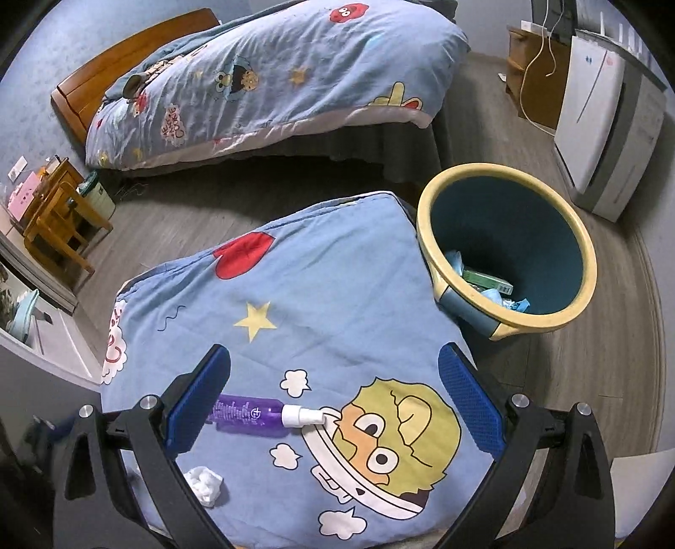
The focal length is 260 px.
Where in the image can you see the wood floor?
[591, 359]

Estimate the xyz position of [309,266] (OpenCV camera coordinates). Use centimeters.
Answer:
(-3.0, -1.2, 31.2)

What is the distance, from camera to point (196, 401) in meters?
0.074

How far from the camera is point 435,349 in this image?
231 mm

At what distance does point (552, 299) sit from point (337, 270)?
1.088 ft

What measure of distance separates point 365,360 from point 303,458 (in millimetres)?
116

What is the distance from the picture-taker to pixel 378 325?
258 millimetres

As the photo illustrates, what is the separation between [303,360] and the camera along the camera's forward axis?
0.840 ft

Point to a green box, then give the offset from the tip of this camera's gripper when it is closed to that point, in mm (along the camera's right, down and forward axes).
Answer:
(487, 282), offset (273, -26, 276)

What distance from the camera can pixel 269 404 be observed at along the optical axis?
21.7 centimetres

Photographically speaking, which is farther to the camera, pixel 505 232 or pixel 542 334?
pixel 542 334

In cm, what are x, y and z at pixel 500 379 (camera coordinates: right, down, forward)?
(31.5, 19.5, 39.0)

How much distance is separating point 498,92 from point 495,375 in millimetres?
1645

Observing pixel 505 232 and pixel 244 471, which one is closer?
pixel 244 471

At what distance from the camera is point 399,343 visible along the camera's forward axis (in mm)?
243

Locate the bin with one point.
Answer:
[587,237]

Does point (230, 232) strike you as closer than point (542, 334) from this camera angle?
No

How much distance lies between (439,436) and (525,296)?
1.124ft

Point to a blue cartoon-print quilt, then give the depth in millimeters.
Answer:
[338,296], 284 millimeters

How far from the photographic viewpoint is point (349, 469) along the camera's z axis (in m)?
0.188

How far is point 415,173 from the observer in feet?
1.647
